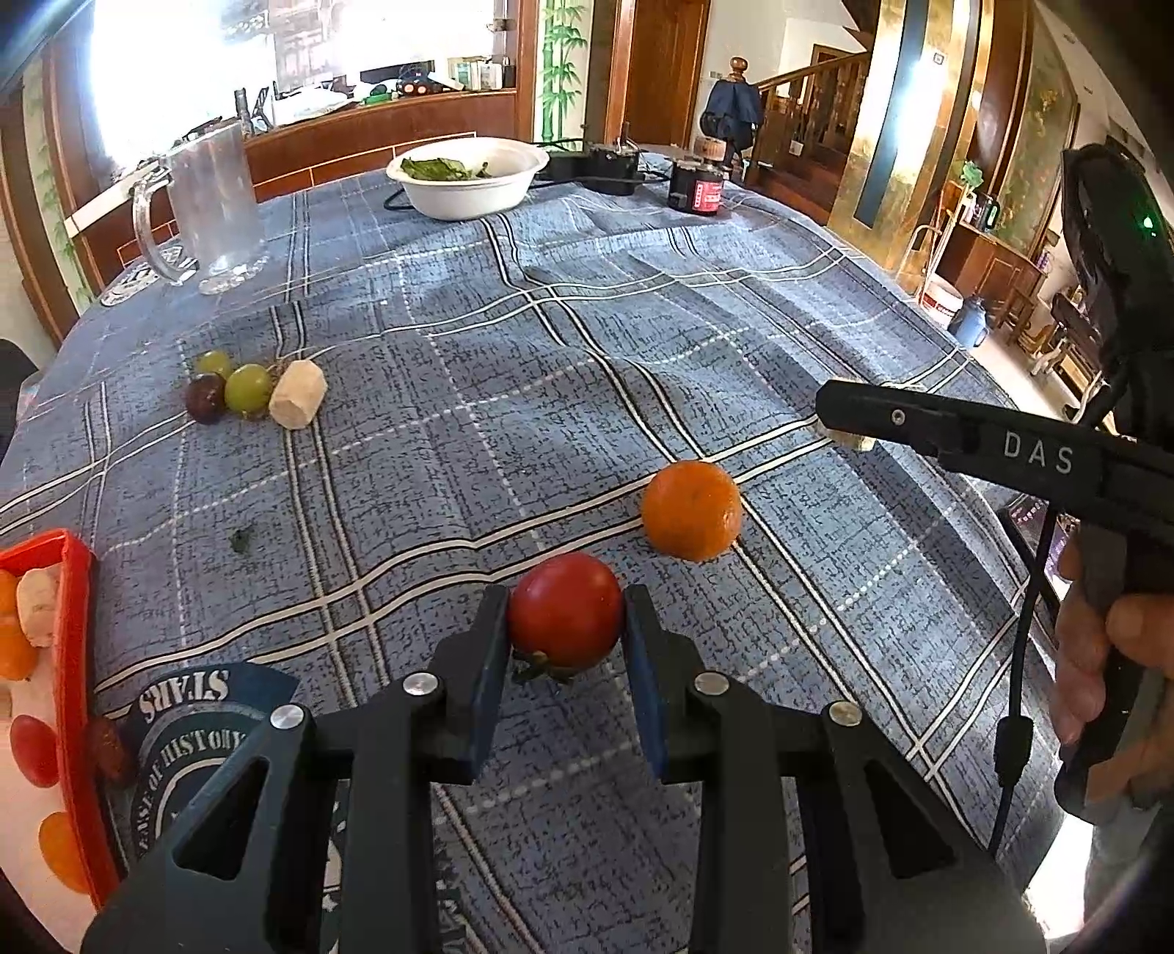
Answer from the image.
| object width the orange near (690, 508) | 4 cm. |
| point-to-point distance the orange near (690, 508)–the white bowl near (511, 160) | 41 cm. |
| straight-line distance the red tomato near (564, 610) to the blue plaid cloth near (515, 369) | 14 cm. |
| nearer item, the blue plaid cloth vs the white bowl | The blue plaid cloth. |
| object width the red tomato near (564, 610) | 3 cm. |
